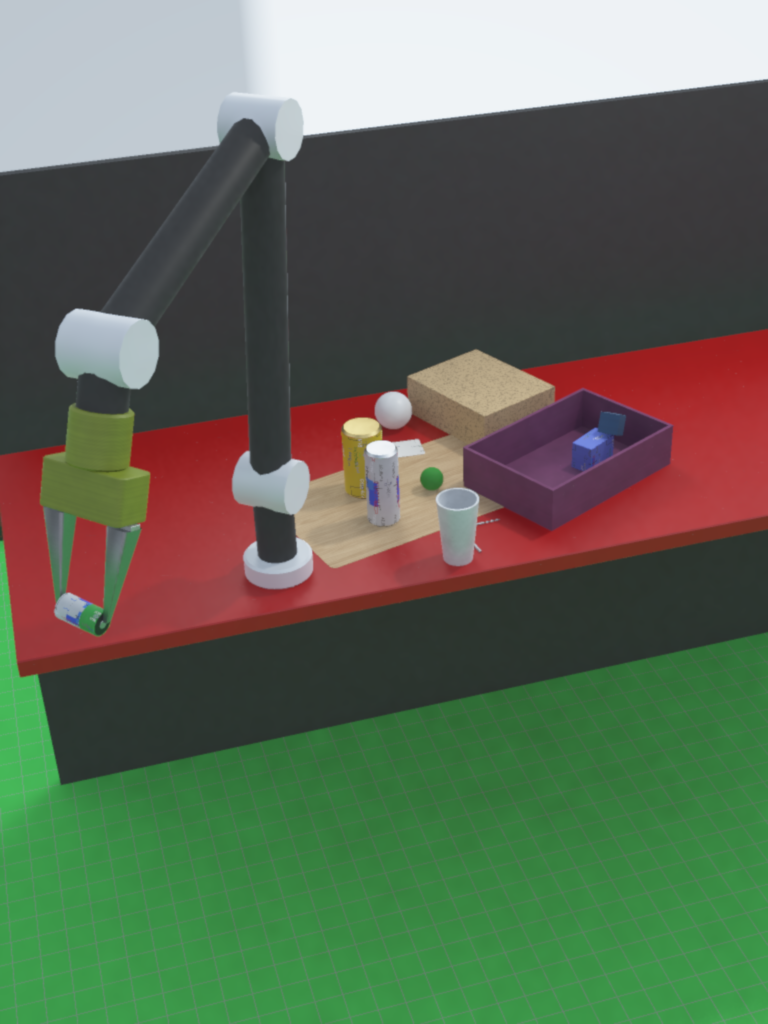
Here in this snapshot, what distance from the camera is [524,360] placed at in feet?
9.514

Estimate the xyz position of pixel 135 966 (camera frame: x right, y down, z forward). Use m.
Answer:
(-0.471, 0.862, 2.679)

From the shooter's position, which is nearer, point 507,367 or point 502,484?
point 502,484

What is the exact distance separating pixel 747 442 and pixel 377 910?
1153 mm

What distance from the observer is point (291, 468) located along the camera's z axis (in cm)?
205.6

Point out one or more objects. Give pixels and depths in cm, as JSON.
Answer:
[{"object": "battery", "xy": [81, 614], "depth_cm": 168.8}, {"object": "block", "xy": [611, 423], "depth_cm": 238.7}]

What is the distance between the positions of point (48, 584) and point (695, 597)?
1.733m

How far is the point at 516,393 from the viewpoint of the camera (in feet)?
8.207

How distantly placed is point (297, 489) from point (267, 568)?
13.5 centimetres

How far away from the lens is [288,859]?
290.0 cm

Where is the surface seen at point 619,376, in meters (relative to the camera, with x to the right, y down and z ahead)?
(0.451, -0.260, 2.709)

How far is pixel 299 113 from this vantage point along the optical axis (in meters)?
1.871

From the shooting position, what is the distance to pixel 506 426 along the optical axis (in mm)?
2397

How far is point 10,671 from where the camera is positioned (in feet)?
11.381

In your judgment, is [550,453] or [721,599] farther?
[721,599]

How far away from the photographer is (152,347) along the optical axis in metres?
1.630

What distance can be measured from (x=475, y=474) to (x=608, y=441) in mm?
244

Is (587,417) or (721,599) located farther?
(721,599)
